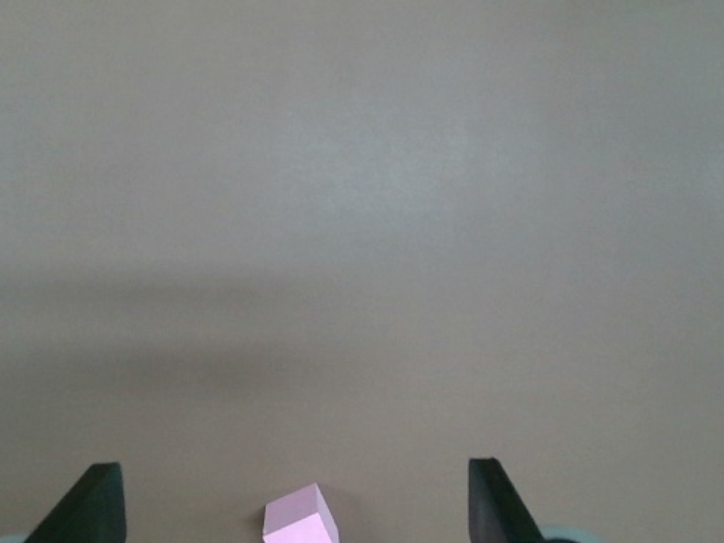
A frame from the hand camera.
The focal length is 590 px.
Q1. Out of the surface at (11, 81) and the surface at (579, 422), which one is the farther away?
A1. The surface at (579, 422) is further.

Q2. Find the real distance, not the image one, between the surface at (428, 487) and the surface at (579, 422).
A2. I'd say 7.2 inches.

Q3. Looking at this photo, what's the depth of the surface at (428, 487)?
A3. It's 25.8 inches away.

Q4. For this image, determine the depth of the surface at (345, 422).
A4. 25.1 inches.

